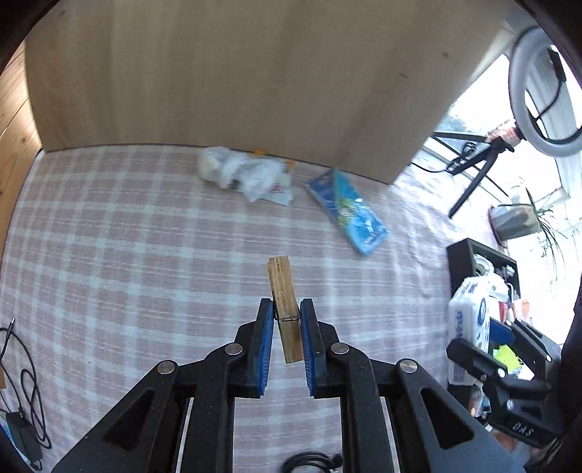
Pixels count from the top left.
Relative to where the wooden clothespin near (284, 302) is, is the tall light wooden board near (218, 72) closer to the lens or farther from it?
farther
Say whether the wooden clothespin near (284, 302) appears up or down from the tall light wooden board near (218, 72) in the image.
down
